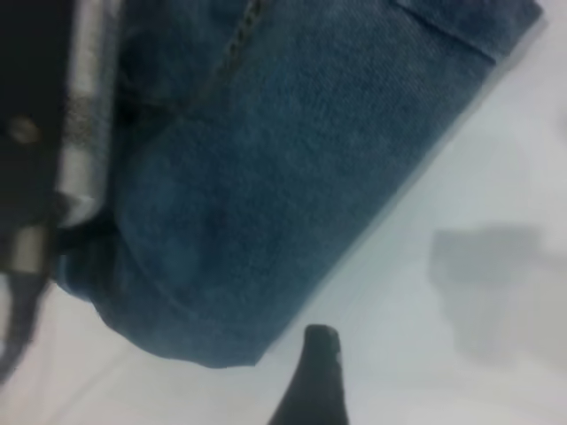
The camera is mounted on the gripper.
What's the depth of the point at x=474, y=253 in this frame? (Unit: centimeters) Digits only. 20.4
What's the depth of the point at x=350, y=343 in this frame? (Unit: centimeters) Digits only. 23.0
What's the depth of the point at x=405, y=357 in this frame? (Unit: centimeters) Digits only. 22.0
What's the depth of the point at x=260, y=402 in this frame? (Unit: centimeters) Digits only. 25.5
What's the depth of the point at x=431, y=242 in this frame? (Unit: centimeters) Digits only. 21.1
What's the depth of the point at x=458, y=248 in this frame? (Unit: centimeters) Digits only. 20.6
